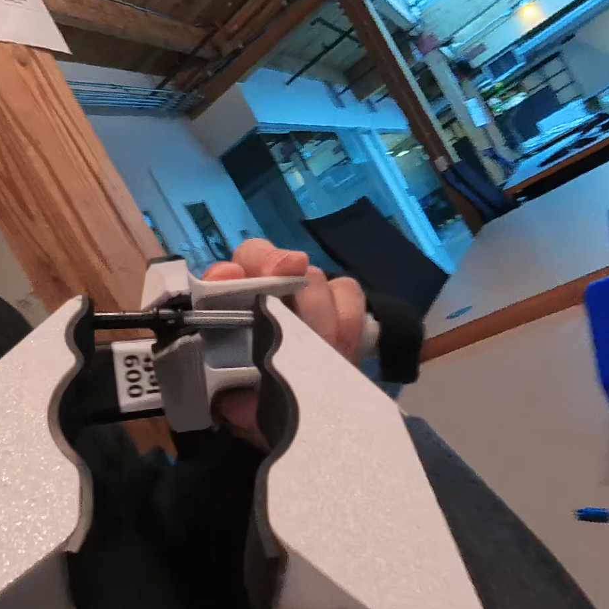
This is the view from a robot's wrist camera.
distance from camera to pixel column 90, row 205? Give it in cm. 83.6 centimeters.
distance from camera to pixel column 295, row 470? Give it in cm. 8.1 centimeters.
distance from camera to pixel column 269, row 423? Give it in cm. 10.6 centimeters.
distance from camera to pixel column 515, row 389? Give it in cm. 50.9 centimeters.
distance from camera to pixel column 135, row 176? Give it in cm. 437.6 centimeters.
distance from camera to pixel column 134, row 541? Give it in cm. 32.2 centimeters.
